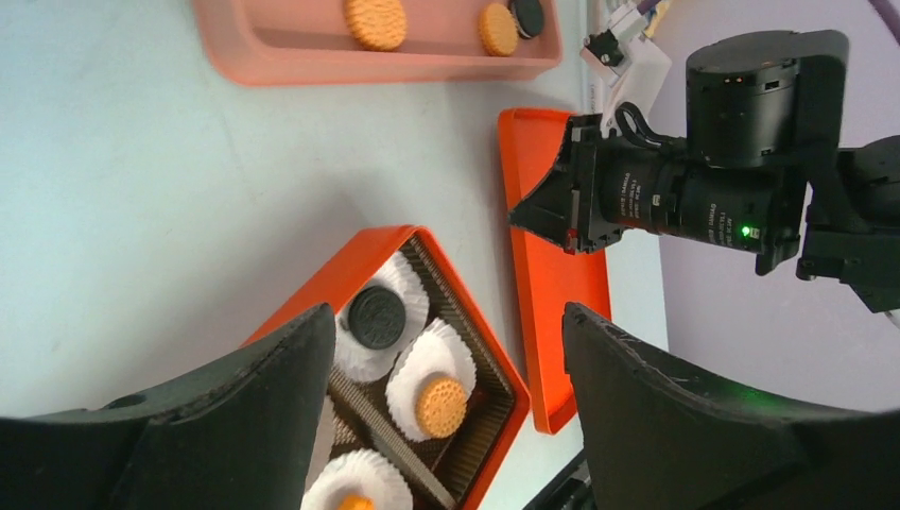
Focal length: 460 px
(1) Which edge of the orange cookie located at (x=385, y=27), left or right as the camera sees it, should a person grab to hold it at the end farthest from the gripper? Format: JSON
Solution: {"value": "left"}
(2) If the wrist camera were remounted upside down, on which side of the orange cookie would the gripper show up in its photos, right or left? Format: JSON
Solution: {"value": "left"}
